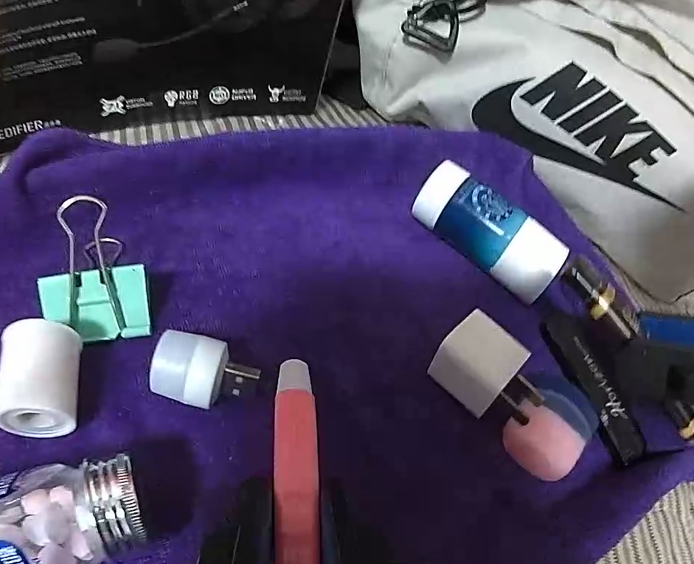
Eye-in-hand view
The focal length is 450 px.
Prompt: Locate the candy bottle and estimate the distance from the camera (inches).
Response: column 14, row 538, 3 inches

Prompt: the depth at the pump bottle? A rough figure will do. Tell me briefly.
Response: No pump bottle in view, so I can't say.

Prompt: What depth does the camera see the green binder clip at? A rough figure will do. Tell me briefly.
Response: That's 6 inches.

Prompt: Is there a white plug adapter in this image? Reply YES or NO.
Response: YES

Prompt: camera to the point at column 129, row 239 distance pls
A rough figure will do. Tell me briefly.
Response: Depth: 7 inches.

